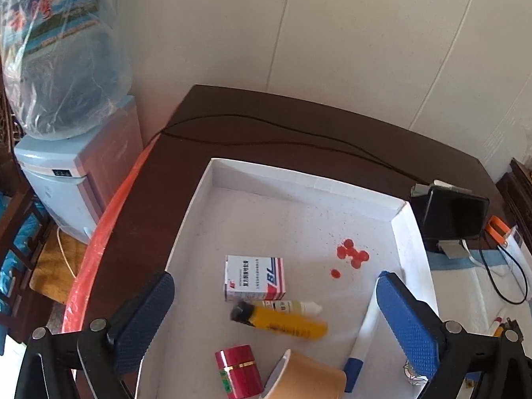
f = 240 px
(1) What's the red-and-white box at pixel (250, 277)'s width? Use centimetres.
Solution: Maybe 4.7 centimetres.
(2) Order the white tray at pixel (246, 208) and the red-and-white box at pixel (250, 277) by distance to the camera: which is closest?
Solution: It's the red-and-white box.
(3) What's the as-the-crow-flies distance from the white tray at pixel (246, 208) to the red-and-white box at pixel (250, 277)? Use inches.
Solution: It comes to 4.0 inches.
